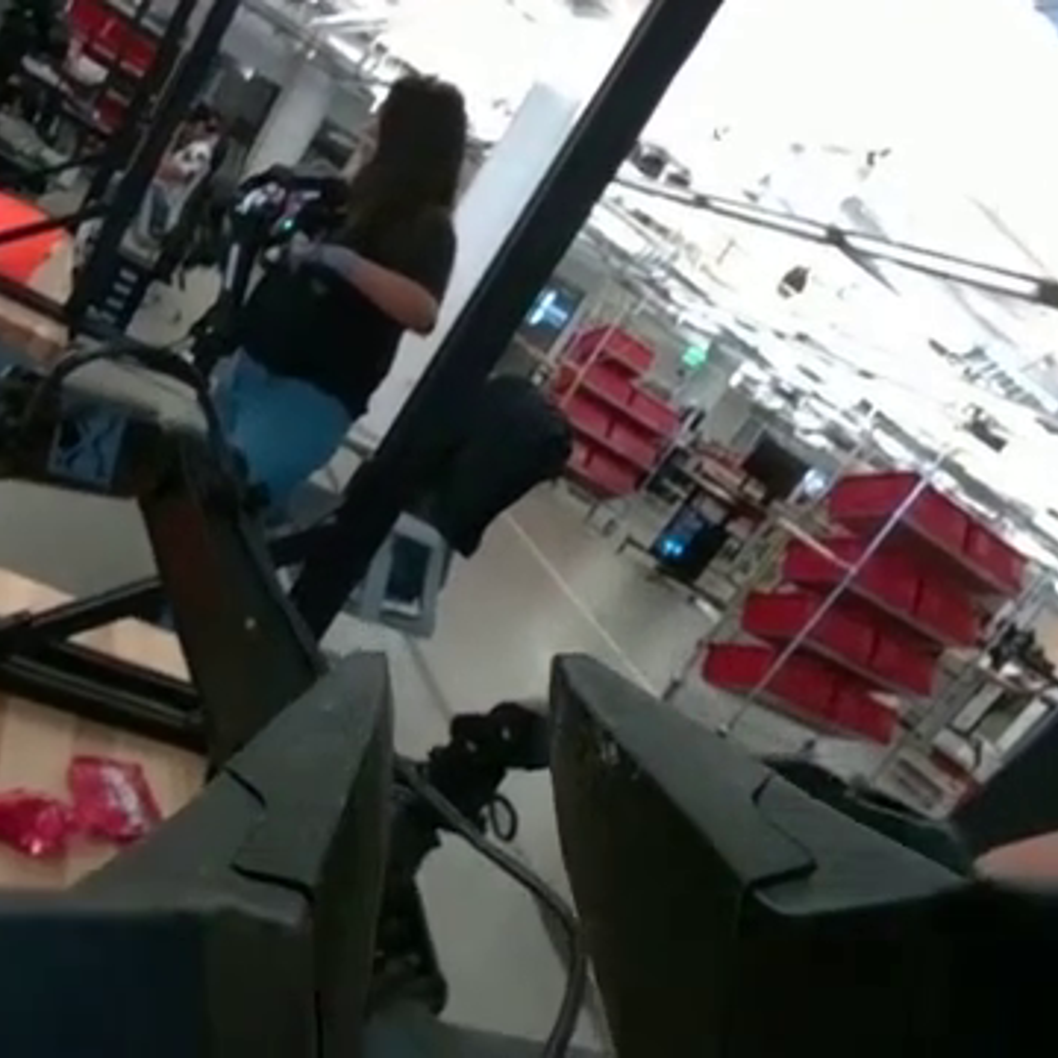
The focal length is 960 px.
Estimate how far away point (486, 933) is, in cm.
237.3
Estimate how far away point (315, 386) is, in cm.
204.2
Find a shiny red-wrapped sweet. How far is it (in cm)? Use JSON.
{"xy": [16, 818], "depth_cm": 62.6}
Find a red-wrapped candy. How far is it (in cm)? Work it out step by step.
Pixel: (113, 803)
Endpoints: (72, 799), (154, 799)
Apparent span = 154 - 72 = 82 px
Physical span ~ 6.3 cm
Distance = focal length * physical span / apparent span = 960 * 6.3 / 82 = 73.8 cm
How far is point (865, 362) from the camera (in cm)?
476.8
